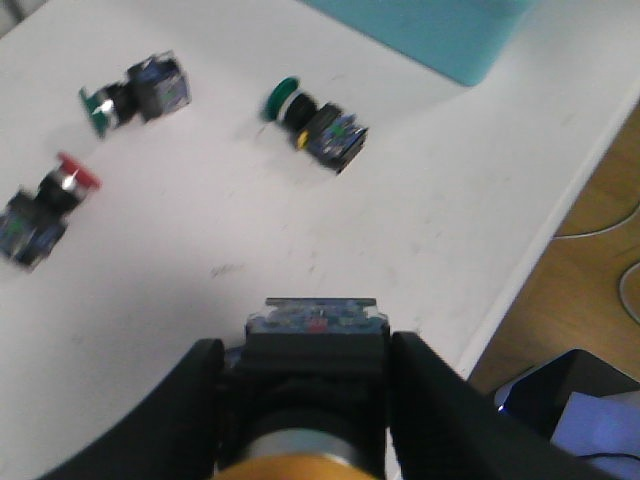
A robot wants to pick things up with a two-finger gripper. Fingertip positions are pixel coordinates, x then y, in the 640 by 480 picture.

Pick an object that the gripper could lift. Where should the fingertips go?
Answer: [[300, 174], [309, 79]]

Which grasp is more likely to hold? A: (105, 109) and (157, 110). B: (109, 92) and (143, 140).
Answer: B

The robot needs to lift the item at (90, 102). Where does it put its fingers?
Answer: [[88, 131], [191, 78]]

